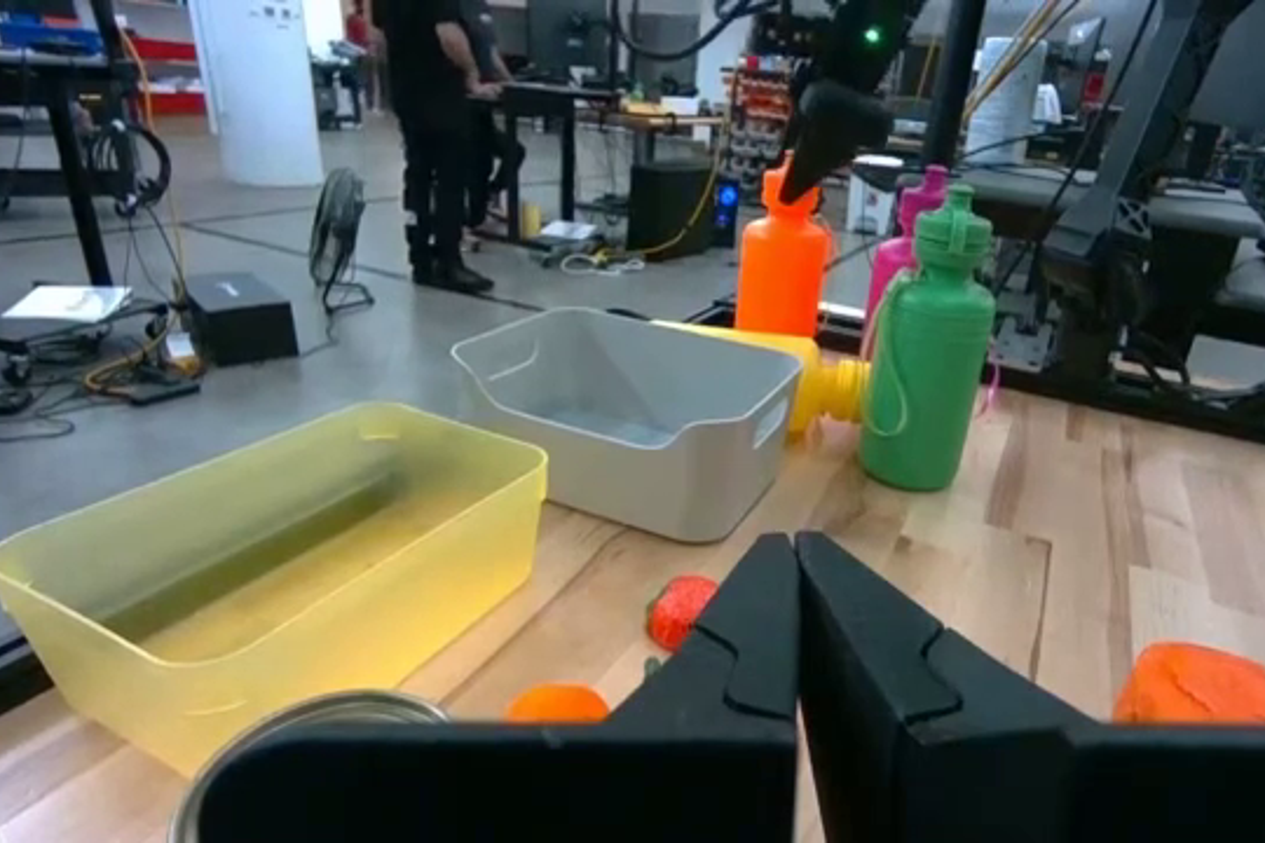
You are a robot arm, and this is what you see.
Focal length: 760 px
1. Quick check: width of the green plastic squeeze bottle located at <935, 324>? A rough figure will do. Write numbers in words.
Seven centimetres
2. The green plastic squeeze bottle located at <935, 324> — how long is it? A rough figure will do. Write numbers in words.
Twenty centimetres
3. Between the green plastic squeeze bottle located at <935, 324> and the shallow yellow translucent plastic bin located at <258, 586>, which is further from where the shot was taken?
The green plastic squeeze bottle
